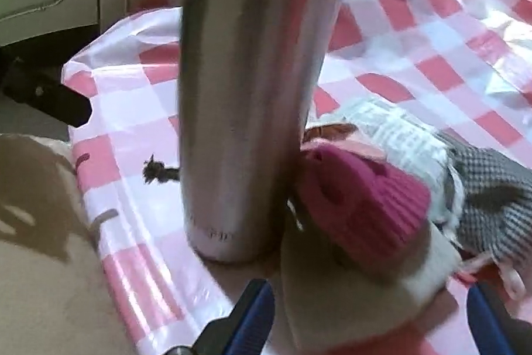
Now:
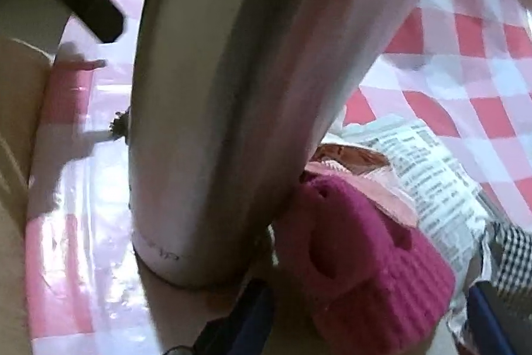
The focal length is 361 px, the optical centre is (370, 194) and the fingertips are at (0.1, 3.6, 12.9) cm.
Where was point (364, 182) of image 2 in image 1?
[343, 143]
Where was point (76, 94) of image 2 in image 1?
[107, 159]
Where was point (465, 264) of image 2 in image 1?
[440, 185]
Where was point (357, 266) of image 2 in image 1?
[354, 192]
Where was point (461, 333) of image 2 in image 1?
[457, 240]
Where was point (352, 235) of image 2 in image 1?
[345, 176]
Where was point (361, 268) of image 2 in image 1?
[357, 192]
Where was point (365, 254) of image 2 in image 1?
[358, 184]
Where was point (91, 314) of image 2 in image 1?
[178, 305]
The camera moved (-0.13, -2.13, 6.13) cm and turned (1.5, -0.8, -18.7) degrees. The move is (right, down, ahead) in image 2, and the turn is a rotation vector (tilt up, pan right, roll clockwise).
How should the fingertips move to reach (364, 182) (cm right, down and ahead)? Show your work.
Same point in image 1: (343, 143)
Lens distortion: small
With the camera's turn undone = (343, 143) rotated by (-1.5, 0.8, 18.7) degrees = (364, 147)
Shift in y = 147 - 182 = -35 px
Pixels from centre = 147 - 194 = -47 px
Depth = (focal length * move down - pixels from centre * move ahead) / shift = (361 * (-2.13) - (-47) * 6.13) / (-35) = (-768.93 - (-288.11)) / (-35) = -480.82 / (-35) = 13.7 cm
Right of the camera = (x - centre x) * depth / focal length = (364 - 370) * 13.7 / 361 = -0.2 cm
Down from the camera = (y - centre y) * depth / focal length = (182 - 194) * 13.7 / 361 = -0.5 cm
From the fingertips = (right, down, depth) - fingertips = (-0.2, -0.5, 13.7) - (0.1, 3.6, 12.9) = (-0.3, -4.1, 0.8) cm
Between the fingers? no
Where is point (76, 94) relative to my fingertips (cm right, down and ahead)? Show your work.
Same point in image 1: (107, 159)
Lens distortion: too large to triangulate
Depth by eye: about 15.5 cm
Right of the camera: about -17.6 cm
Down from the camera: about -5.9 cm
From the fingertips = (right, down, depth) - fingertips = (-17.6, -5.9, 15.5) - (0.1, 3.6, 12.9) = (-17.7, -9.5, 2.6) cm
Between the fingers? no
